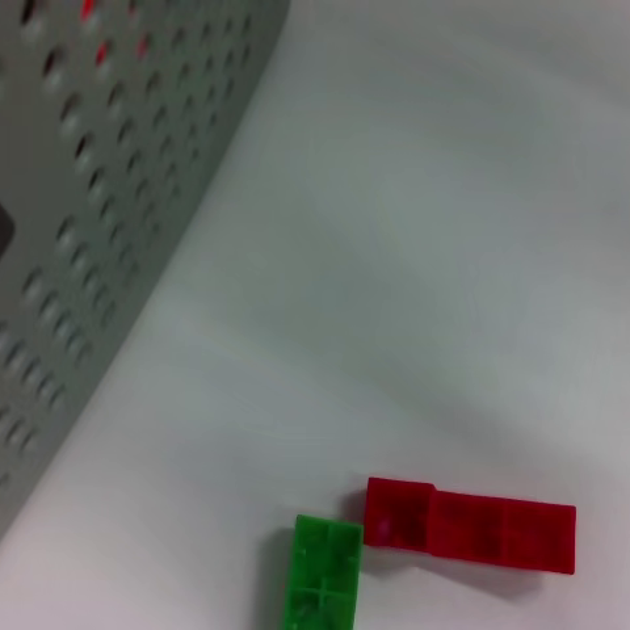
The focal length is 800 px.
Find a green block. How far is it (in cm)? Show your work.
Pixel: (327, 545)
Edges: (290, 572), (357, 580)
Span in the image = √((357 − 290)² + (580 − 572)²) = 67 px
Physical span ≈ 1.5 cm
Depth = focal length × physical span / span in the image = 800 × 1.5 / 67 = 17.9 cm
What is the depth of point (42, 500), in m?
0.194
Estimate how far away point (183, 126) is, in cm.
16.6
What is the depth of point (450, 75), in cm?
23.5
